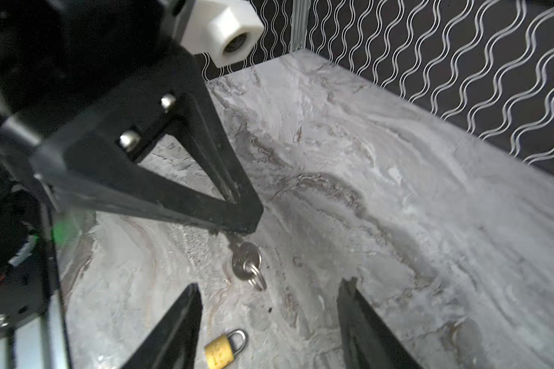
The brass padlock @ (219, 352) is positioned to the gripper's left.
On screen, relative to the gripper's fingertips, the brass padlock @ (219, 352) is lower.
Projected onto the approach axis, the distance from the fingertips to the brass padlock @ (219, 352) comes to 0.07m.
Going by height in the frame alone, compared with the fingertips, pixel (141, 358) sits lower.
